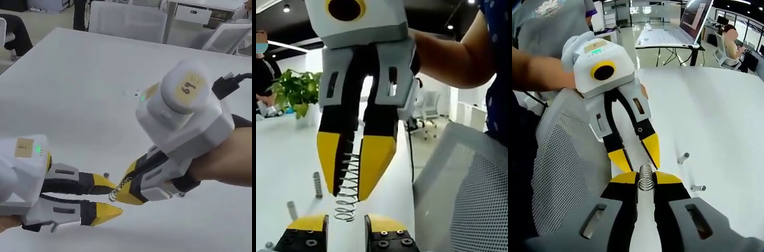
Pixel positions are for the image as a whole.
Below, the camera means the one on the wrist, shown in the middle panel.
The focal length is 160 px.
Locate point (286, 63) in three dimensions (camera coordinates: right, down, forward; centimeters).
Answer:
(-367.8, -264.8, 530.5)

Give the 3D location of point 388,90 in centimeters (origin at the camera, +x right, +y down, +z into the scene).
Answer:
(0.5, -2.7, 11.9)

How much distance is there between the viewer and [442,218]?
0.219 m

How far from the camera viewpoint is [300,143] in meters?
0.572

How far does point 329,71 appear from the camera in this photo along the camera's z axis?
0.134m

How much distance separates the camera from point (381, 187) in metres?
0.344

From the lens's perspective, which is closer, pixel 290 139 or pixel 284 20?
pixel 290 139

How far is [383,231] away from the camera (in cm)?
8.0

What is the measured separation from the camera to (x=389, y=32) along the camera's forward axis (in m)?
0.118

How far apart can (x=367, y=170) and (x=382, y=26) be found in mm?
110

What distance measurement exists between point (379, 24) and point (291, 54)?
6879mm

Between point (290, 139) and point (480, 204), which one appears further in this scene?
point (290, 139)

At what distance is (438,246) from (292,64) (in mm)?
6818

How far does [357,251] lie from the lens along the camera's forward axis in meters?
0.177

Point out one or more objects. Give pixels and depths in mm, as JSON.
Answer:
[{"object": "pin", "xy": [317, 184], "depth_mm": 274}]

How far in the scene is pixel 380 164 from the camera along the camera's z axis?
0.105m

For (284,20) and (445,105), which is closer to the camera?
(284,20)

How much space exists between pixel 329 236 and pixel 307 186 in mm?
155
